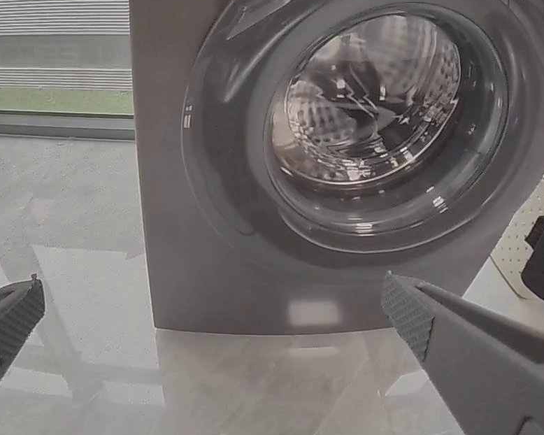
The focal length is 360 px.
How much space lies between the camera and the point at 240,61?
0.318m

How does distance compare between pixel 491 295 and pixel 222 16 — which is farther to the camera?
pixel 491 295

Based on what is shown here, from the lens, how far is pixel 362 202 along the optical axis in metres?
0.543

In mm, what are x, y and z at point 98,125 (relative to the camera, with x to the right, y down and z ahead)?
(-577, -286, 1097)

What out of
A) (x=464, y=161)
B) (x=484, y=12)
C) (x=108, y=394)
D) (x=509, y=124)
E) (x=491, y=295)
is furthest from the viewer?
(x=491, y=295)

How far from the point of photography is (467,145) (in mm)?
478

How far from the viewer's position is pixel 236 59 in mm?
316

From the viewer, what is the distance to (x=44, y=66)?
985 mm

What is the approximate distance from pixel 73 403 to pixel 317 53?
0.650 m

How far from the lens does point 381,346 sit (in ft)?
2.420

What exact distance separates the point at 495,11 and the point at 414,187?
0.271 meters

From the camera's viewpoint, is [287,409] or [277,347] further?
[277,347]

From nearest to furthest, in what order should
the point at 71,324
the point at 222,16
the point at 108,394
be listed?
1. the point at 222,16
2. the point at 108,394
3. the point at 71,324

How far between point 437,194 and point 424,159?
0.058 meters

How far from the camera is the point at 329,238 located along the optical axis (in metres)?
0.535

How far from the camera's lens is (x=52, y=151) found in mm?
1035

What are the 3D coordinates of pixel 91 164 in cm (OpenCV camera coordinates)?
(-54.6, -14.1, 102.3)

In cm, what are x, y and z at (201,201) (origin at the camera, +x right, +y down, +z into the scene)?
(-8.1, -1.7, 42.4)

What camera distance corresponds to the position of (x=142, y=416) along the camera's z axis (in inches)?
22.46

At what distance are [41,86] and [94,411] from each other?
1.033 m

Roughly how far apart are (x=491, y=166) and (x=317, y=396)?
465 mm

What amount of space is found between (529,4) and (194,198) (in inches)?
18.00

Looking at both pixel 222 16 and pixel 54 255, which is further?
pixel 54 255
